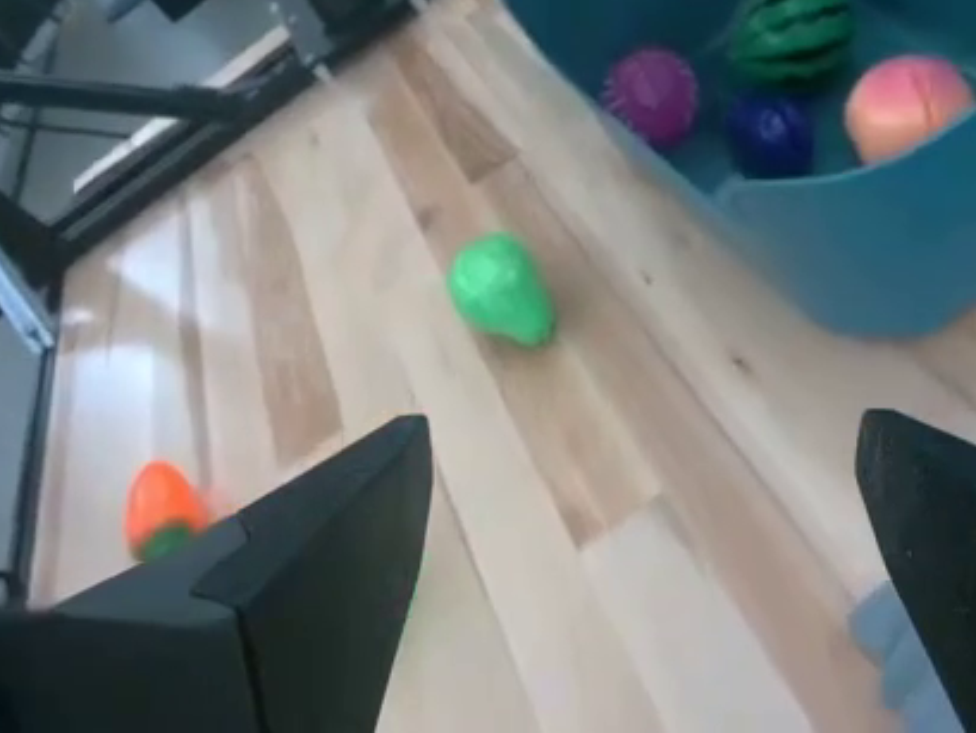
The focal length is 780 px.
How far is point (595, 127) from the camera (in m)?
0.481
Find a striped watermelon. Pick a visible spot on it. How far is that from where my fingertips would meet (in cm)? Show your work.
Where the fingertips would meet: at (649, 441), depth ≈ 10.9 cm
Striped watermelon: at (791, 39), depth ≈ 37.9 cm
Forward = object depth − fingertip depth = 37.9 − 10.9 = 27.0 cm
Right of the fingertips ≈ 9.6 cm
Down from the fingertips ≈ -15.1 cm
Straight-line distance = √(forward² + right² + down²) = √(27.0² + 9.6² + (-15.1)²) = 32.4 cm
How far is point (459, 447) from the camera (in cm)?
38.2
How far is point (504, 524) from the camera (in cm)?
34.5
